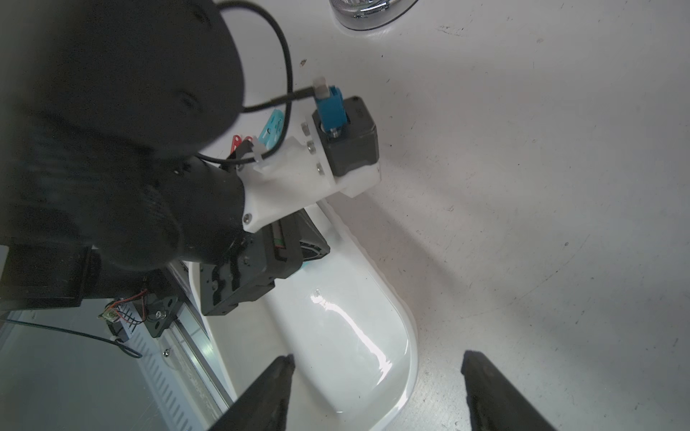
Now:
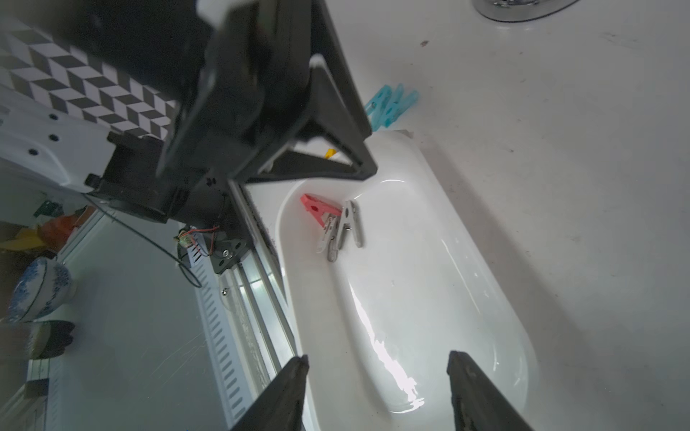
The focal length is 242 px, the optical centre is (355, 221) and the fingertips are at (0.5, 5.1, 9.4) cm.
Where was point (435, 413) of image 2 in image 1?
[367, 404]
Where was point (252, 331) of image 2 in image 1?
[202, 382]
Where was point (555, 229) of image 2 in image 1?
[433, 204]
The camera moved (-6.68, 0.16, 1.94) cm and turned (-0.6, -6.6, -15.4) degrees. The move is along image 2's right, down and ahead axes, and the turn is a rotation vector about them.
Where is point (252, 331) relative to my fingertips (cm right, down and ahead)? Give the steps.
Match in image 1: (202, 382)
Lens distortion: small
Without the rotation = (202, 382) rotated by (0.6, 6.6, 15.4) degrees = (206, 328)
Shift in x = 206 - 252 = -46 px
Pixels from centre = 206 - 355 = -149 px
Depth = (focal length × move right - pixels from centre × move ahead) / shift = (242 × (-6.68) - (-149) × 1.94) / (-46) = (-1616.56 - (-289.06)) / (-46) = -1327.5 / (-46) = 28.9 cm
Right of the camera ≈ -12.4 cm
Down from the camera ≈ 12.3 cm
Offset = (right, down, depth) - fingertips = (-12.4, 12.3, 28.9) - (0.5, 5.1, 9.4) = (-12.9, 7.2, 19.5) cm
Between the fingers? no
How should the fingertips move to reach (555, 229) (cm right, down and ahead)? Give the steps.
Match in image 1: (433, 204)
Lens distortion: small
Without the rotation = (433, 204) rotated by (0.6, 6.6, 15.4) degrees = (467, 227)
Shift in x = 467 - 555 = -88 px
Pixels from centre = 467 - 355 = 112 px
Depth = (focal length × move right - pixels from centre × move ahead) / shift = (242 × (-6.68) - 112 × 1.94) / (-88) = (-1616.56 - 217.28) / (-88) = -1833.84 / (-88) = 20.8 cm
Right of the camera = (x - centre x) × depth / focal length = (555 - 355) × 20.8 / 242 = 17.2 cm
Down from the camera = (y - centre y) × depth / focal length = (229 - 221) × 20.8 / 242 = 0.7 cm
Offset = (right, down, depth) - fingertips = (17.2, 0.7, 20.8) - (0.5, 5.1, 9.4) = (16.7, -4.4, 11.4) cm
Between the fingers? no
